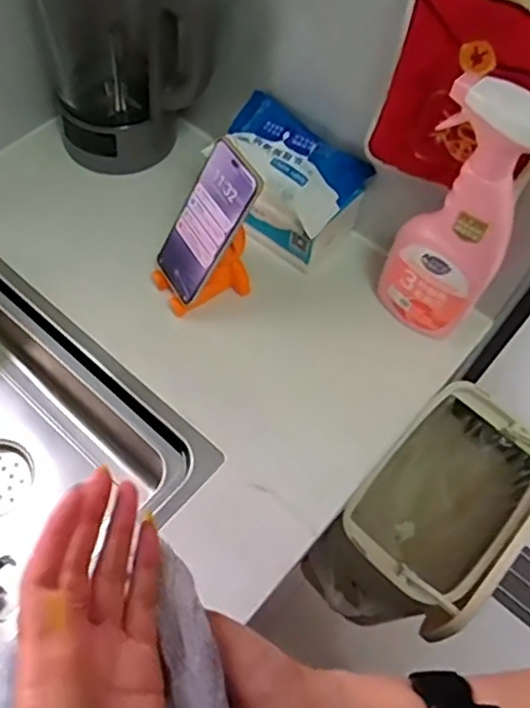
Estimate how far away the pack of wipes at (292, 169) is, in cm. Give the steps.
Opposite edges: (227, 130), (354, 220)
True size across the view ≈ 17.3 cm
Apparent size = √((354 - 227)² + (220 - 130)²) = 156 px
Focal length ≈ 650 px
Distance = focal length · true size / apparent size = 650 · 17.3 / 156 = 72.1 cm
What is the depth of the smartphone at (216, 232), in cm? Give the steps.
Opposite edges: (242, 156), (172, 293)
True size across the view ≈ 15.4 cm
Apparent size = √((242 - 172)² + (293 - 156)²) = 154 px
Distance = focal length · true size / apparent size = 650 · 15.4 / 154 = 65.0 cm
